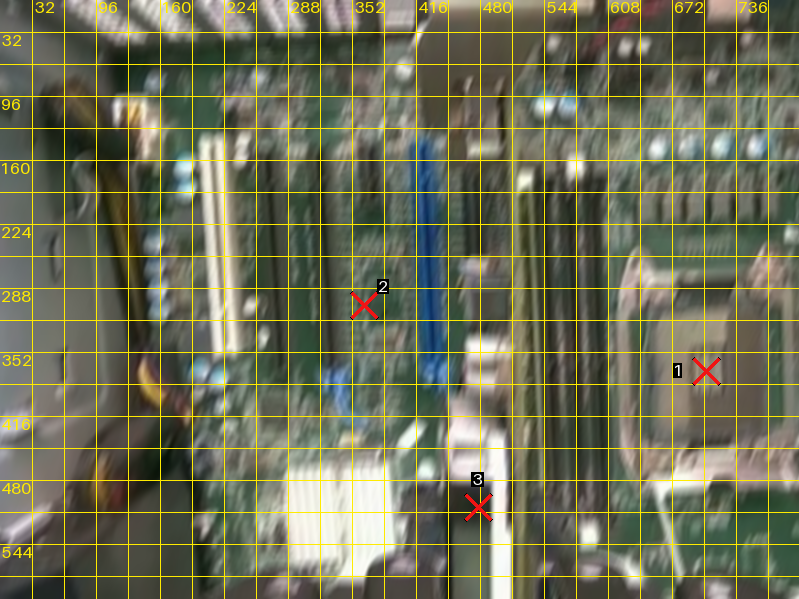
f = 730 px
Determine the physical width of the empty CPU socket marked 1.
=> ~0.051 m
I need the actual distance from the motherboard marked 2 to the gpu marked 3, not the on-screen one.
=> ~0.174 m
